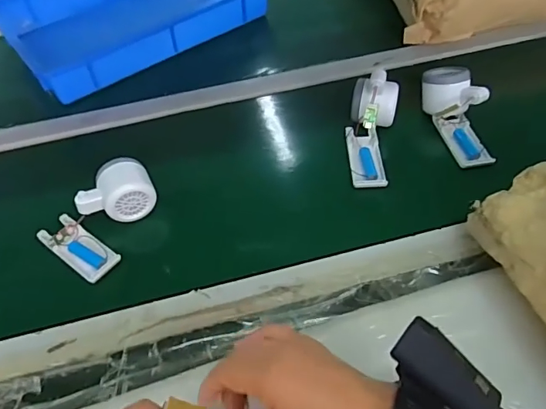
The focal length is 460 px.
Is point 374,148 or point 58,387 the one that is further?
point 374,148

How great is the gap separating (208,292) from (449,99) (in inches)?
14.95

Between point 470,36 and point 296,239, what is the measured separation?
45.3 cm

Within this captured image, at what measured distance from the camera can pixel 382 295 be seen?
453 millimetres

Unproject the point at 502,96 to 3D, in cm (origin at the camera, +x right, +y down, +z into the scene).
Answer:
(45.9, -21.6, 92.2)

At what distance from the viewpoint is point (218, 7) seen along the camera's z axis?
2.545ft

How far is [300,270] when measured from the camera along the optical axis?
0.481 metres

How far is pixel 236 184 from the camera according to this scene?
2.051 feet

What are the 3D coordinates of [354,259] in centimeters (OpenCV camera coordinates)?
(8.5, 5.8, 48.7)

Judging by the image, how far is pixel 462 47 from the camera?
0.740 meters

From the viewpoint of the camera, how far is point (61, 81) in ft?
2.257

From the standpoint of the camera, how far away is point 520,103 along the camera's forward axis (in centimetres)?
89.4

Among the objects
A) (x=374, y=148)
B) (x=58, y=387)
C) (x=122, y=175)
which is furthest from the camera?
(x=374, y=148)

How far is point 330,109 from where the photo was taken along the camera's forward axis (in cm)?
66.3

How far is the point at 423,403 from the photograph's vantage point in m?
0.302

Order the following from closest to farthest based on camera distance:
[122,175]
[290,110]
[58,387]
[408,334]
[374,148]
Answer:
[408,334], [58,387], [122,175], [374,148], [290,110]

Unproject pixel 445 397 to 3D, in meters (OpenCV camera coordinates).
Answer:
(0.110, 0.122, 0.299)

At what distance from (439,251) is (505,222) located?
83 mm

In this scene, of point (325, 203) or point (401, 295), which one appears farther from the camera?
point (325, 203)

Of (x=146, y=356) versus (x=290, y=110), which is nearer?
(x=146, y=356)

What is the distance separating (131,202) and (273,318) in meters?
0.210

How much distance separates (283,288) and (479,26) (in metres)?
0.539

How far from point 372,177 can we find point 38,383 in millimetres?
404
